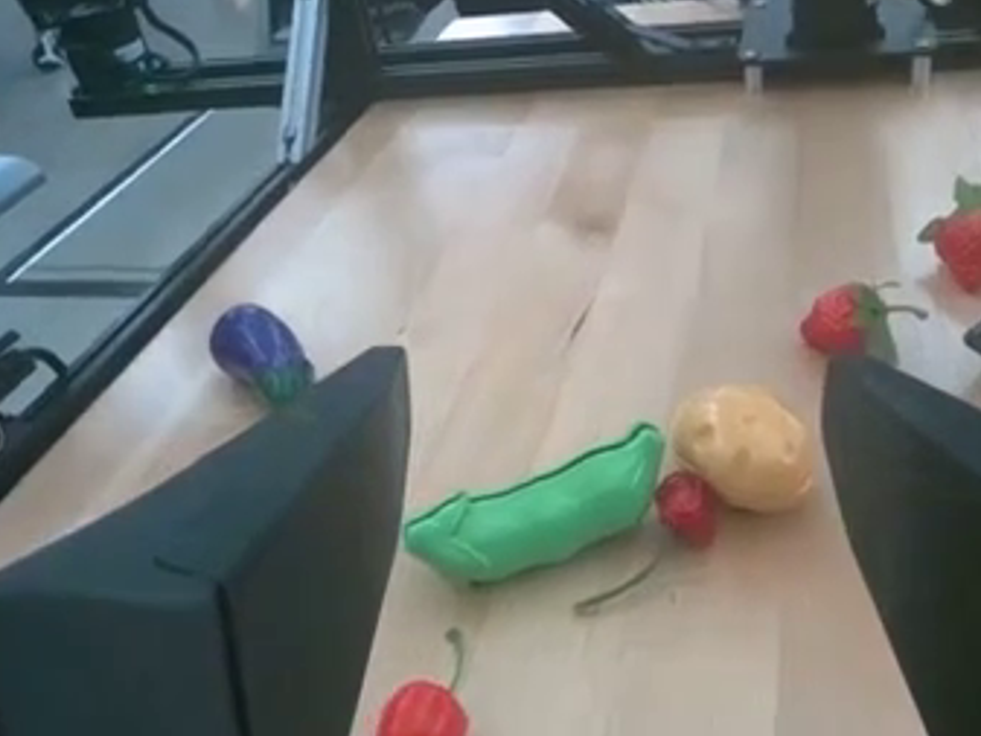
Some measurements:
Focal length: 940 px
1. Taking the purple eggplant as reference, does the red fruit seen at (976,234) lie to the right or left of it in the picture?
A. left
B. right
B
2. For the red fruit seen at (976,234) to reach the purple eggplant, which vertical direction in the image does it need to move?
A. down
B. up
A
